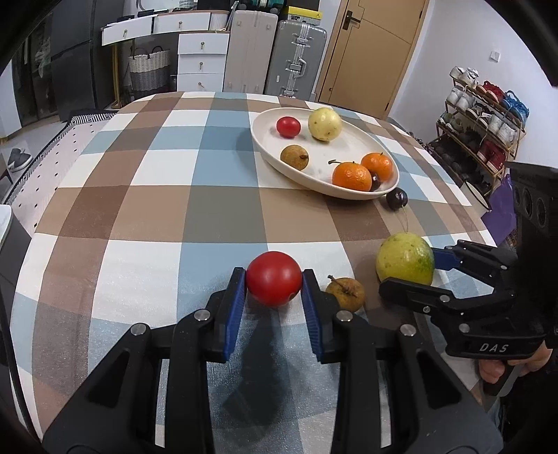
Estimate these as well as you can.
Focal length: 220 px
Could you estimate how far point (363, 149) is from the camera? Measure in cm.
33.9 centimeters.
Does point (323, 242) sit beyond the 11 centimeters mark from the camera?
Yes.
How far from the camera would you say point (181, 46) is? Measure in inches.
46.3 inches.
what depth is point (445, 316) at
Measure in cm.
7.6 centimeters.
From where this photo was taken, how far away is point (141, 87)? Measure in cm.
137.6 centimeters.
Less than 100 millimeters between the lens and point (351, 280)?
No.
